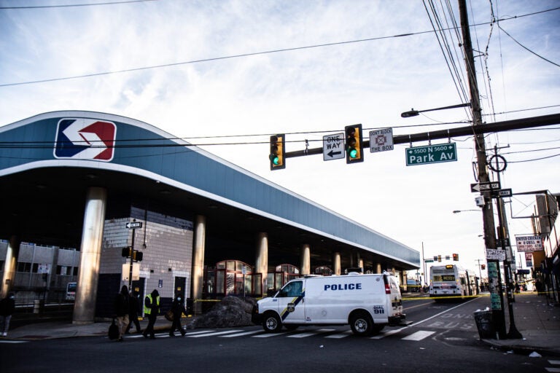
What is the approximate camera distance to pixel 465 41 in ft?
50.2

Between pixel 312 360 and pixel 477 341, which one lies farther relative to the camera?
pixel 477 341

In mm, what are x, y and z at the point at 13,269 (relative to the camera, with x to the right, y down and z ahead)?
(-22192, 6891, 35344)

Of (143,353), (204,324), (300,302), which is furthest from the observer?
(204,324)

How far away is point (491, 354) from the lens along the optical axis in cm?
1076

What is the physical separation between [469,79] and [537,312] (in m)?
16.4

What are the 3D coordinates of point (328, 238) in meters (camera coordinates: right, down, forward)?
(4.95, 5.32, 43.34)

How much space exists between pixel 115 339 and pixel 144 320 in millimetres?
8823

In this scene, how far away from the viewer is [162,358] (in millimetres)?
10297

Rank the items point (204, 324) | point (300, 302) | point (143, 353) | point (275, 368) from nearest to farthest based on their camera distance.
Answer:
point (275, 368), point (143, 353), point (300, 302), point (204, 324)

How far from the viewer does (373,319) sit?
1470cm

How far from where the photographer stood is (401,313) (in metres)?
15.4

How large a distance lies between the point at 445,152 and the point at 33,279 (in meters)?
56.1

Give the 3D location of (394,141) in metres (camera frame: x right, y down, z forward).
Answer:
(3.86, -1.52, 14.34)

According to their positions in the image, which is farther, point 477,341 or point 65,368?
point 477,341

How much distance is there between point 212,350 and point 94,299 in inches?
511

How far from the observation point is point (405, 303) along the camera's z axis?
3888 centimetres

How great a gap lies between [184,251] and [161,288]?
321 cm

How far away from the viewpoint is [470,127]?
1342 centimetres

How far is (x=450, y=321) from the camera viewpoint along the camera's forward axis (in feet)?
66.5

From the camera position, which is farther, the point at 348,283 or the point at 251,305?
the point at 251,305

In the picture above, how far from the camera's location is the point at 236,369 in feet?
28.0

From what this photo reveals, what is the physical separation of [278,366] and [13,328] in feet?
50.8
